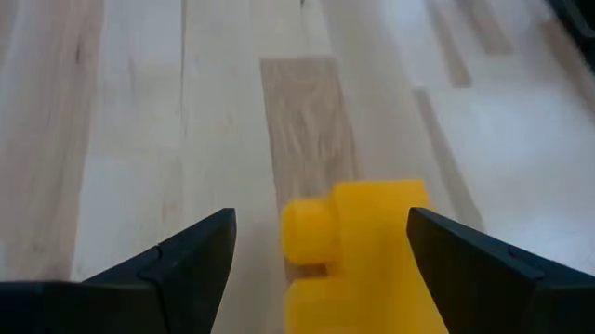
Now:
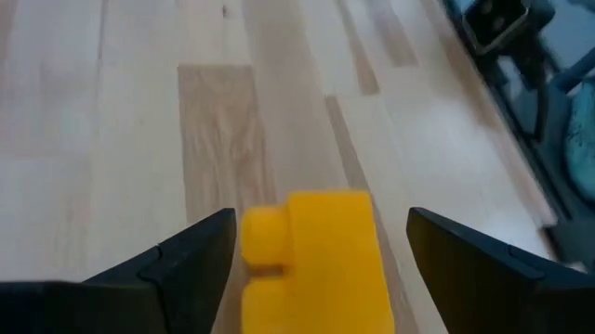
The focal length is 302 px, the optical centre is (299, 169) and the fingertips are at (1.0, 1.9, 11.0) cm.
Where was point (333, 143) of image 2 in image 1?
[425, 140]
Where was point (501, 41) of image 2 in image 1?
out of view
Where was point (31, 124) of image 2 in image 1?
[124, 123]
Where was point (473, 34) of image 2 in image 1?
[579, 16]
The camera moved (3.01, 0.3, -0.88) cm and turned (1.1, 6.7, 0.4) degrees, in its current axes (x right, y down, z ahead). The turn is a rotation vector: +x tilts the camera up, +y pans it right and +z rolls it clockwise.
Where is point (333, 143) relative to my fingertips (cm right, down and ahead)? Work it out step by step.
Match in image 1: (425, 140)
Lens distortion: small
Corrected for the turn = (425, 140) rotated by (-1.1, -6.7, -0.4) degrees = (385, 146)
Parallax in x = 385 − 333 = 52 px
Pixels from centre = 385 − 299 = 86 px
Depth = (focal length × move right − pixels from centre × move ahead) ÷ parallax = (302 × 3.01 − 86 × (-0.88)) ÷ 52 = (909.02 − (-75.68)) ÷ 52 = 984.7 ÷ 52 = 18.9 cm
Right of the camera = (x − centre x) × depth ÷ focal length = (333 − 299) × 18.9 ÷ 302 = 2.1 cm
Down from the camera = (y − centre y) × depth ÷ focal length = (143 − 169) × 18.9 ÷ 302 = -1.6 cm
Offset = (right, down, depth) − fingertips = (2.1, -1.6, 18.9) − (1.0, 1.9, 11.0) = (1.1, -3.5, 7.9) cm
Between the fingers? no
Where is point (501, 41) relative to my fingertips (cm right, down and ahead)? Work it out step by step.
Match in image 1: out of view, so can't triangulate
Depth by eye ≈ 23.0 cm
Right of the camera ≈ 15.6 cm
Down from the camera ≈ -10.0 cm
Offset = (right, down, depth) − fingertips = (15.6, -10.0, 23.0) − (1.0, 1.9, 11.0) = (14.6, -11.9, 12.0) cm
Between the fingers? no
